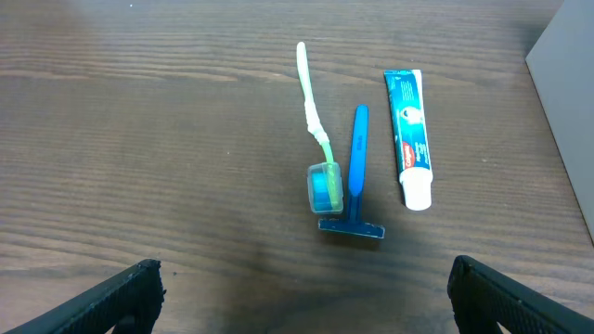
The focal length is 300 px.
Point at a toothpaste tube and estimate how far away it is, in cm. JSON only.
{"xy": [403, 79], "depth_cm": 25.6}
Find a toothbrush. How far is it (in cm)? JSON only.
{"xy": [314, 125], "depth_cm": 25.1}
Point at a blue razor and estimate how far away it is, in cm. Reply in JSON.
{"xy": [351, 226], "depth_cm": 19.5}
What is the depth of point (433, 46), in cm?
30.3
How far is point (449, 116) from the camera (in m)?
0.252
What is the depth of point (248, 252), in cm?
19.8
